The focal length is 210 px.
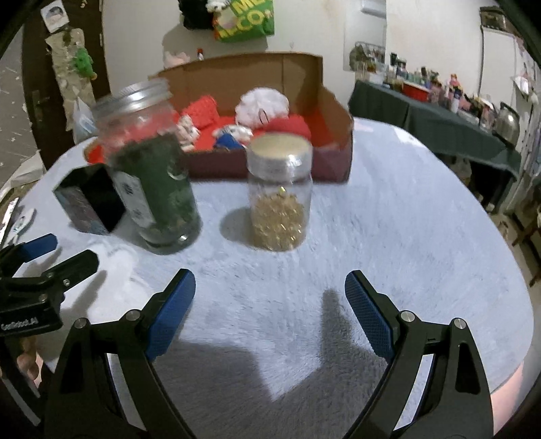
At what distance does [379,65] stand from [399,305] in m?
1.47

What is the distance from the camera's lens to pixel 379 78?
3.144 ft

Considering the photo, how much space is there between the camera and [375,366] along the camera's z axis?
86mm

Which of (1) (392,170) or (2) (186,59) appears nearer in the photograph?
(1) (392,170)

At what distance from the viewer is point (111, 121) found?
0.08 metres

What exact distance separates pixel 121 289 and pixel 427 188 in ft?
1.13

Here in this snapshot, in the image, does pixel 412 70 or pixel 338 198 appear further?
pixel 412 70

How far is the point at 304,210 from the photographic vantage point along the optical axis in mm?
141

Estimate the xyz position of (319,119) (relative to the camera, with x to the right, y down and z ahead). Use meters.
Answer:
(0.088, -0.167, 0.327)

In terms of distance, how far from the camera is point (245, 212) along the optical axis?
0.19m

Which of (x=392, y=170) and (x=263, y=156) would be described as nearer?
(x=263, y=156)

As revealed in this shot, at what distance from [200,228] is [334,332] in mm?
132

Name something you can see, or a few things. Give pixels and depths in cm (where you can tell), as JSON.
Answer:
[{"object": "gold-bead jar", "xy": [278, 196], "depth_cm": 12.5}, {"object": "kettle", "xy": [507, 122]}]

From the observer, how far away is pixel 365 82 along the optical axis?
945 millimetres

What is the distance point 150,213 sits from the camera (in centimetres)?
12.5

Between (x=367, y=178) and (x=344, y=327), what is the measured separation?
0.579 feet

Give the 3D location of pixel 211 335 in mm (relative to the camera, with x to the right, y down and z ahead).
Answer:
(-34, 72, 107)

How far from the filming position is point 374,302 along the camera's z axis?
0.08 m
